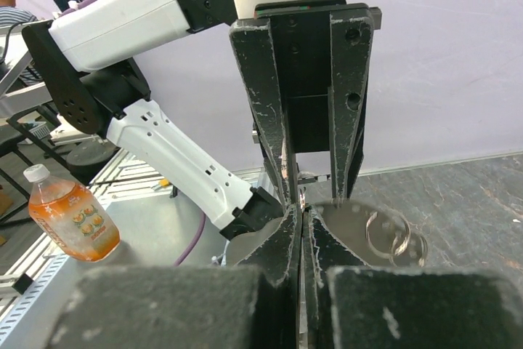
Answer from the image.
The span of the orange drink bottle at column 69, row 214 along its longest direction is 19.9 centimetres.
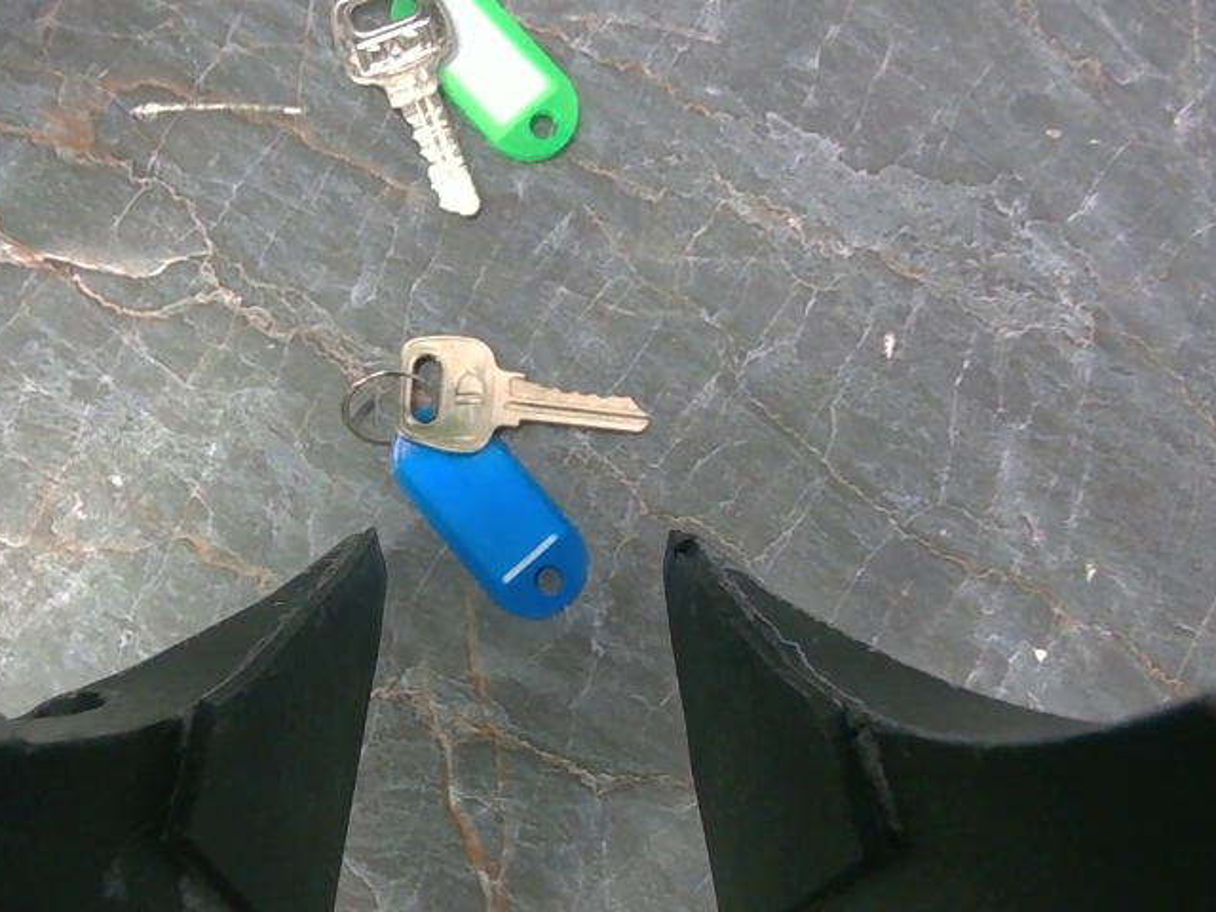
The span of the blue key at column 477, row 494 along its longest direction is 4.0 centimetres.
